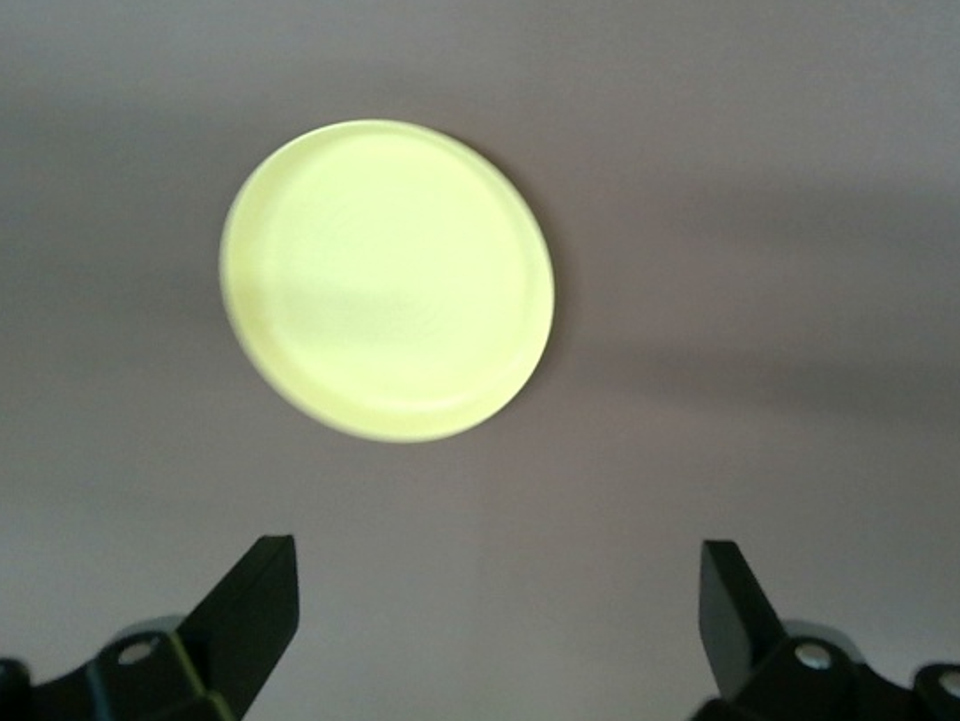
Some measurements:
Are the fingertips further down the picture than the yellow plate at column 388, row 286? Yes.
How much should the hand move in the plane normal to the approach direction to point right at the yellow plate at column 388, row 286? Left 0.080 m, up 0.045 m.
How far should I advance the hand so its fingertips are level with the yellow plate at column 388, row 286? 0.237 m.
